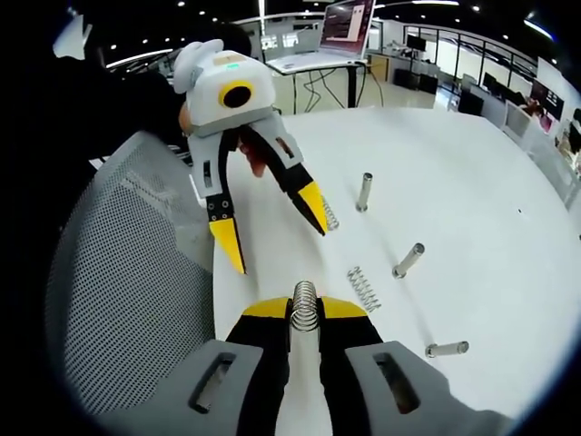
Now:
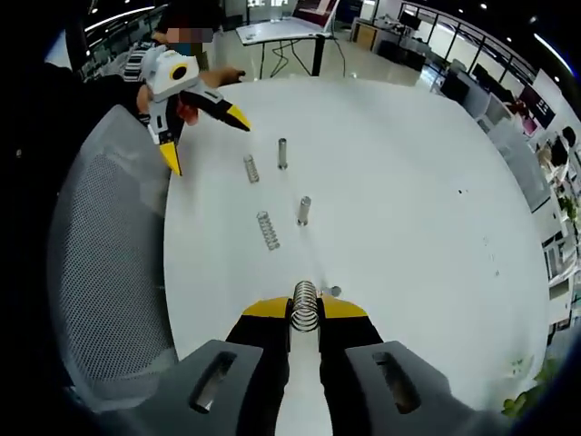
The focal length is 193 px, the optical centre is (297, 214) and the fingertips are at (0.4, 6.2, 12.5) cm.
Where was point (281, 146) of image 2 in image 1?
[366, 184]
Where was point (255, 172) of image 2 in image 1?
[332, 217]
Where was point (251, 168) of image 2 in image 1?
[324, 212]
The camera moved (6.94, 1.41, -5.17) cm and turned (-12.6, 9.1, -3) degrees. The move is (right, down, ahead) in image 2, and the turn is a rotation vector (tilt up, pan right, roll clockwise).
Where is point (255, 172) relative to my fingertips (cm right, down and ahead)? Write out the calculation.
In image 1: (332, 217)
Lens distortion: small
Without the rotation = (332, 217) rotated by (12.6, -9.1, 3) degrees = (302, 175)
Disparity in x = 302 - 255 = 47 px
Pixels from centre = 302 - 297 = 5 px
Depth = (focal length · move right - pixels from centre · move ahead) / disparity = (193 · 6.94 - 5 · (-5.17)) / 47 = (1339.42 - (-25.85)) / 47 = 1365.27 / 47 = 29.0 cm
Right of the camera ≈ -6.6 cm
Down from the camera ≈ -6.7 cm
From the fingertips = (right, down, depth) - fingertips = (-6.6, -6.7, 29.0) - (0.4, 6.2, 12.5) = (-7.0, -12.9, 16.5) cm
Would closing now pinch that exact spot? no
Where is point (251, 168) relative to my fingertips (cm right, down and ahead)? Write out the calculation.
In image 1: (324, 212)
Lens distortion: small
Without the rotation = (324, 212) rotated by (12.6, -9.1, 3) degrees = (295, 170)
Disparity in x = 295 - 251 = 44 px
Pixels from centre = 295 - 297 = -2 px
Depth = (focal length · move right - pixels from centre · move ahead) / disparity = (193 · 6.94 - (-2) · (-5.17)) / 44 = (1339.42 - 10.34) / 44 = 1329.08 / 44 = 30.2 cm
Right of the camera ≈ -7.6 cm
Down from the camera ≈ -7.6 cm
From the fingertips = (right, down, depth) - fingertips = (-7.6, -7.6, 30.2) - (0.4, 6.2, 12.5) = (-8.0, -13.8, 17.7) cm
Would closing now pinch that exact spot? no
